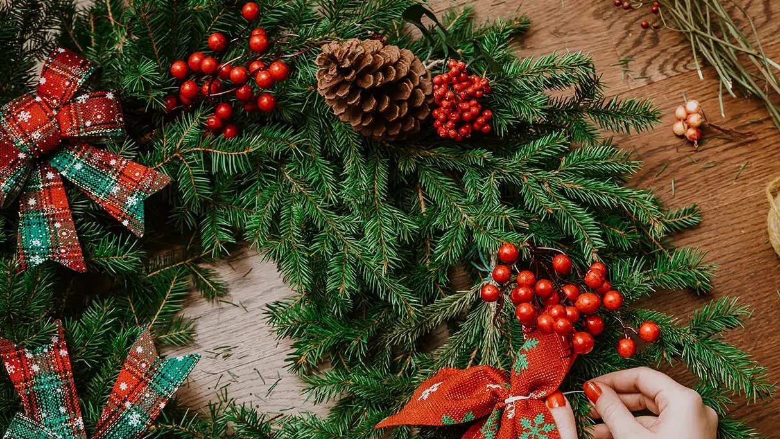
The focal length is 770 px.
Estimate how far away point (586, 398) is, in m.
0.581
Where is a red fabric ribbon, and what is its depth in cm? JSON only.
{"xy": [497, 425], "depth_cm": 57.2}
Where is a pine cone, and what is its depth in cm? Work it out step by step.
Position in the image: (375, 87)
Endpoints: (319, 55), (427, 116)
Apparent size = sqrt((427 - 319)^2 + (116 - 55)^2) = 124 px
Actual size: about 9.1 cm
Distance = focal length * actual size / apparent size = 770 * 9.1 / 124 = 56.5 cm
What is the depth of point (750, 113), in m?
0.688
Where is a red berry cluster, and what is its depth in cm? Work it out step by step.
Position in the image: (562, 302)
Endpoints: (493, 269), (657, 339)
Apparent size = sqrt((657 - 493)^2 + (339 - 269)^2) = 178 px
Actual size: about 12.7 cm
Distance = focal length * actual size / apparent size = 770 * 12.7 / 178 = 54.9 cm
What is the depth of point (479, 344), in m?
0.608
